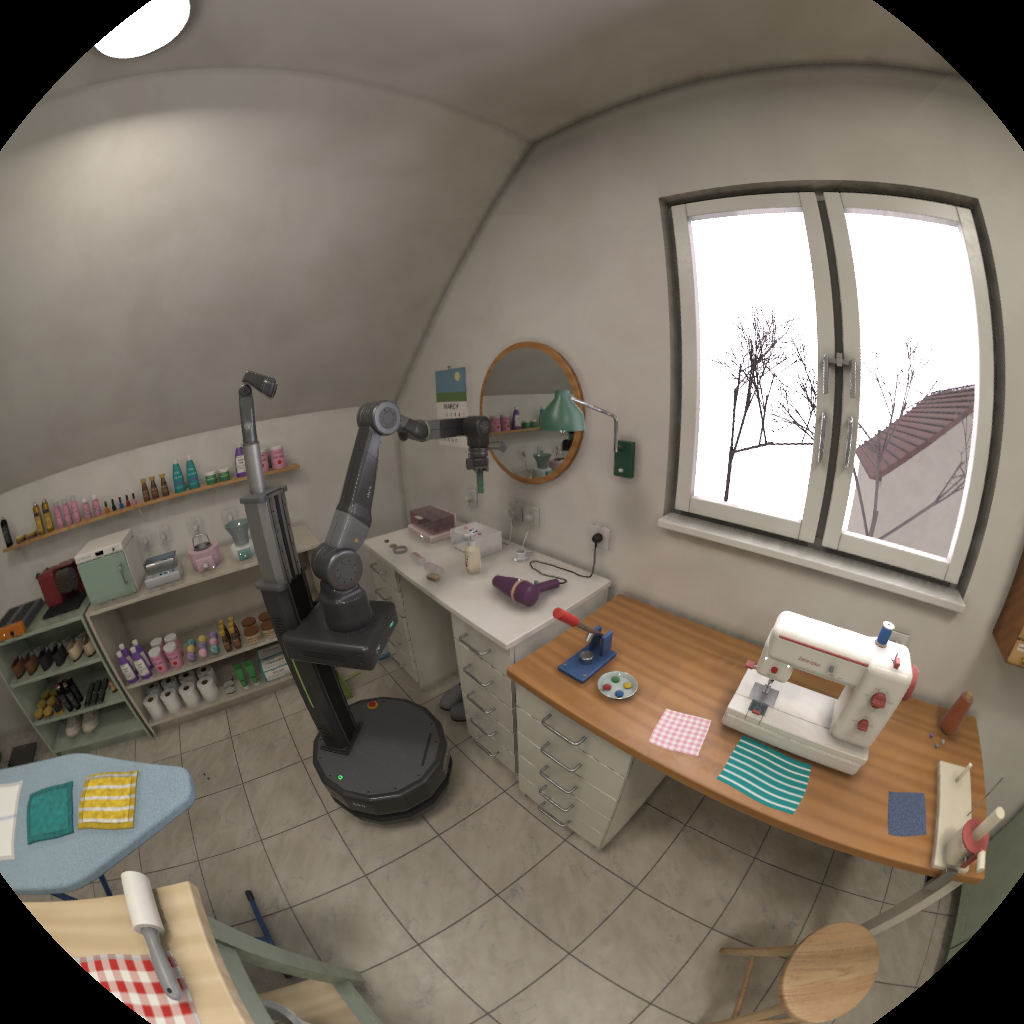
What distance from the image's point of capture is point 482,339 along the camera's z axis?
1.567m

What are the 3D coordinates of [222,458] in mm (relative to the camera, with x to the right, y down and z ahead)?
(-1579, -292, 1625)

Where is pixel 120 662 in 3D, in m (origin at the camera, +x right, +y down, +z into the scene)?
(-1.944, 0.747, 1.033)

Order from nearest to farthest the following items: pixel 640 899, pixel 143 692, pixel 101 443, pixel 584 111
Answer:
pixel 640 899, pixel 584 111, pixel 101 443, pixel 143 692

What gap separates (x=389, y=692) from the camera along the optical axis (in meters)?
1.802

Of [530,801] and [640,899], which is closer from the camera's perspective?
[640,899]

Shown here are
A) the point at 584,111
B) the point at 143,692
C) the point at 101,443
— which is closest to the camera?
the point at 584,111

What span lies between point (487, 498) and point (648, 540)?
0.847 meters

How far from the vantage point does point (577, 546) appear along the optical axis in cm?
144.9

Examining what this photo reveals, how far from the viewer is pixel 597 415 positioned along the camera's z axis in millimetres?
1238

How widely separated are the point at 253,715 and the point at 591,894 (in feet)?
5.951

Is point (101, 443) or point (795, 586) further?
point (101, 443)

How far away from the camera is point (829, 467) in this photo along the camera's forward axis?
759 millimetres

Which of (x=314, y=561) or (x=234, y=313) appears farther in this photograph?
(x=234, y=313)

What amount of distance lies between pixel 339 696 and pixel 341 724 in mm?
114

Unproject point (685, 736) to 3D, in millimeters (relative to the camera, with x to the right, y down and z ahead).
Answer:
(391, 506, 686)

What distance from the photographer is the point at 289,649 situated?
92.1 centimetres

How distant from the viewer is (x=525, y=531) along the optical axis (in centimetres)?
165.7

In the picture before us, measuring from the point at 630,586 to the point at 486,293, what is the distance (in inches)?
53.43

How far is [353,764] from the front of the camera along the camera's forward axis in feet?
3.603

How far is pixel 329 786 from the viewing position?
991mm

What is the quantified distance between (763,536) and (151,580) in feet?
8.067

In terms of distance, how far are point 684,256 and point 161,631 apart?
3.003m
